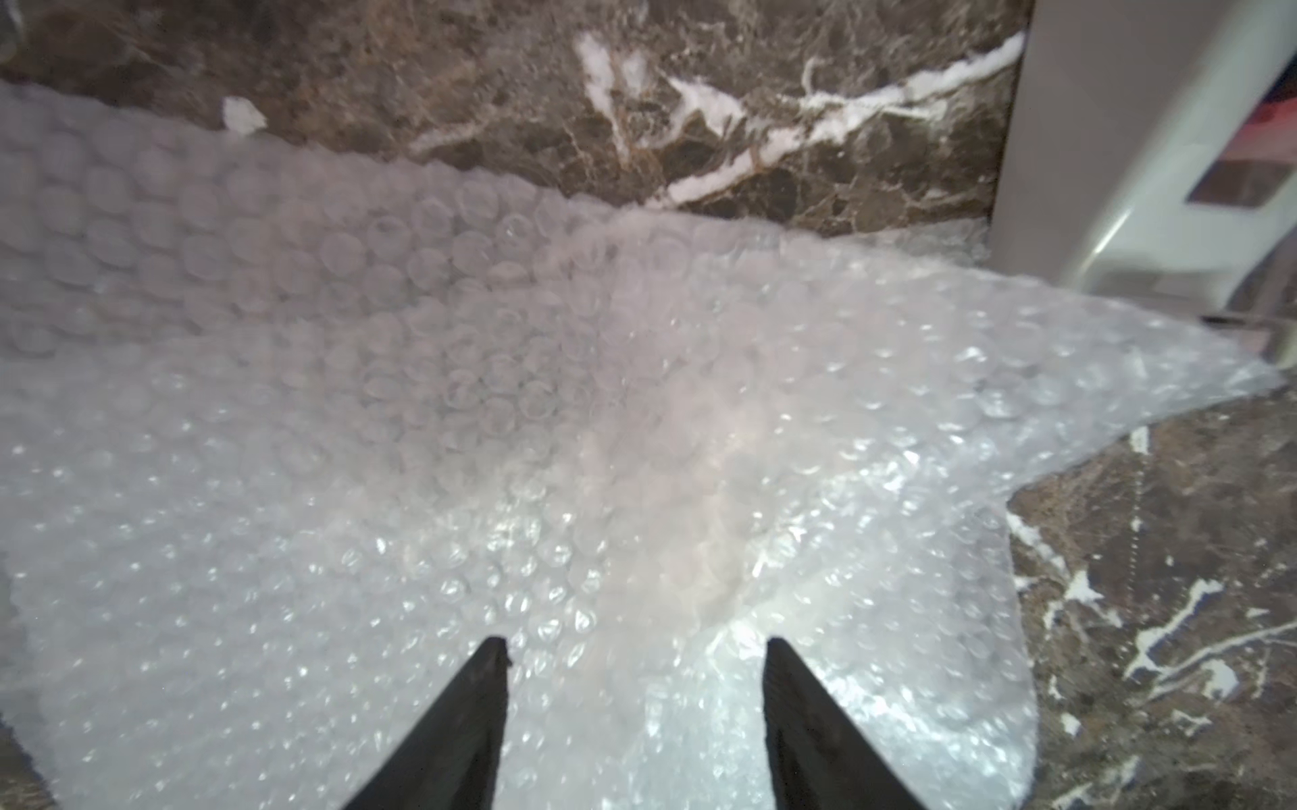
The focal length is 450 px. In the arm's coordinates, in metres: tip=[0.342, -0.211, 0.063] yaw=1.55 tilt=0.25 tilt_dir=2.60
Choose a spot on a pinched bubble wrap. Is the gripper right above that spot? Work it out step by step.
Pinched bubble wrap: pixel (398, 409)
Going straight down, the gripper lands at: (613, 535)
Error right in the image ≈ -0.059 m
Error up in the image ≈ 0.041 m
Image right, in the arm's axes = (cos(yaw), sin(yaw)) = (cos(1.55), sin(1.55)) = (0.021, 1.000)
Image up, in the arm's axes = (-sin(yaw), cos(yaw)) = (-1.000, 0.021)
Move = error right × image right + error up × image up = -0.059 × (0.021, 1.000) + 0.041 × (-1.000, 0.021) = (-0.042, -0.058) m
Target = tip + move = (0.342, -0.211) + (-0.042, -0.058) = (0.300, -0.269) m
Length of the move = √((-0.042)² + (-0.058)²) = 0.072 m
Lined up (within 0.02 m)? 0.072 ≥ 0.02, so no
